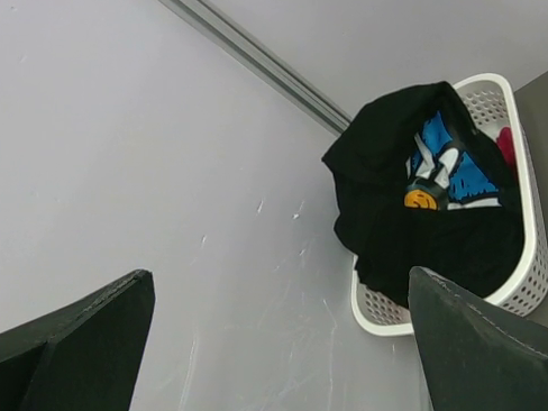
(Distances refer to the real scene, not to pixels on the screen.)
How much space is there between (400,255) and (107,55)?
1.278 ft

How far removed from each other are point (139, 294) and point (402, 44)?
590 mm

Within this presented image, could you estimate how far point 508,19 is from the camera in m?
0.574

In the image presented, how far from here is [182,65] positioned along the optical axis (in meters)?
0.558

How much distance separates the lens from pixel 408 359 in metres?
0.576

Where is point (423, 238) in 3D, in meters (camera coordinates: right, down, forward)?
(0.164, 0.036, 0.476)

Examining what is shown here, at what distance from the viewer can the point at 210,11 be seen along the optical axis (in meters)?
0.607

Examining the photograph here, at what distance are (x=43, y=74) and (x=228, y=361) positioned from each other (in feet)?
1.090

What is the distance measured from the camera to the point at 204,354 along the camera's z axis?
40.7 centimetres

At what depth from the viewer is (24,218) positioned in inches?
14.24

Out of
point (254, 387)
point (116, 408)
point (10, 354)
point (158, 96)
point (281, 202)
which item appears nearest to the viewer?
point (10, 354)

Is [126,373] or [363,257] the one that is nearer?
[126,373]

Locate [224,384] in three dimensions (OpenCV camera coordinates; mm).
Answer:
(-47, 169, 406)

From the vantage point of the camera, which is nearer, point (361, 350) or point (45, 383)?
point (45, 383)

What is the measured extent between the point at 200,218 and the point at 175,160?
0.072 meters

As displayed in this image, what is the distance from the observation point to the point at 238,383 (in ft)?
1.364

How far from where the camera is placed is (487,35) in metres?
0.592

